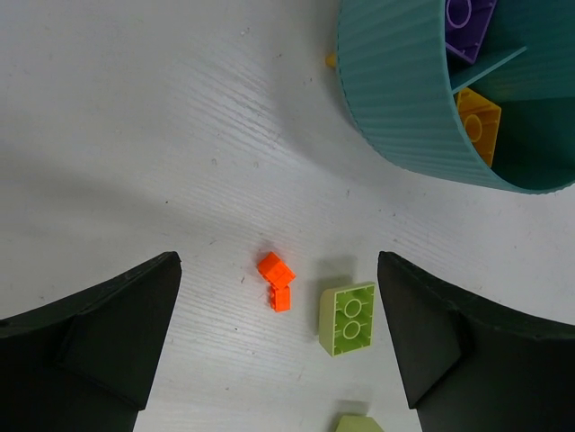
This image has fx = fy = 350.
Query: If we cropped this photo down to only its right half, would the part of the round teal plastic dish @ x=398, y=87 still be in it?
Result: yes
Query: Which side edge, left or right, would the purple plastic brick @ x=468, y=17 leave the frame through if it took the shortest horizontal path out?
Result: right
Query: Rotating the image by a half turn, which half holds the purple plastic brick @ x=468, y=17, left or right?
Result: left
